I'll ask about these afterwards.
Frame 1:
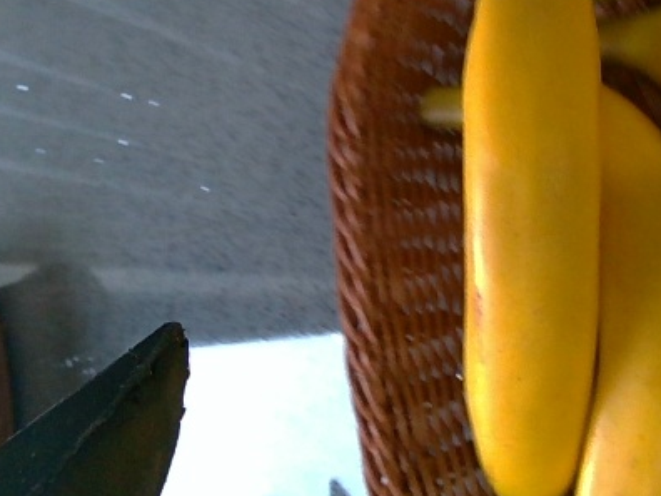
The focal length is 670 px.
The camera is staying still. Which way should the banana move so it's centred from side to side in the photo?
Left.
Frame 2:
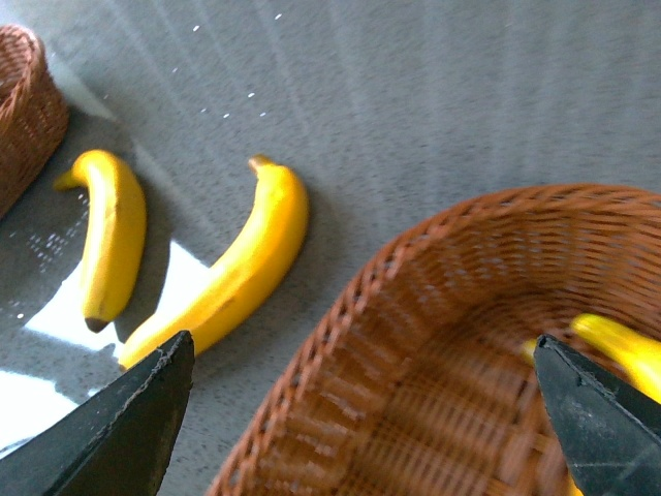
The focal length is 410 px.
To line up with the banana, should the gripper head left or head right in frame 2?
Left.
